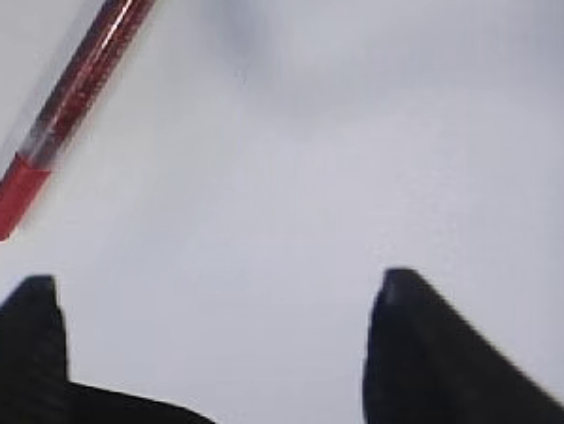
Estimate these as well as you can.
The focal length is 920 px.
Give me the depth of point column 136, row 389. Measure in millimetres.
It's roughly 352 millimetres from the lens.
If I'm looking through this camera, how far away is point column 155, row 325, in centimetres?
Roughly 34.2 centimetres.
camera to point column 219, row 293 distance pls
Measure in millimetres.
I'd say 334 millimetres.
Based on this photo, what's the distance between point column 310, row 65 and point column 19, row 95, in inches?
~4.1 inches
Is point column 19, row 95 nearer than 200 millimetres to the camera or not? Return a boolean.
false
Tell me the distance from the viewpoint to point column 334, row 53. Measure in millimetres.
It's roughly 302 millimetres from the lens.
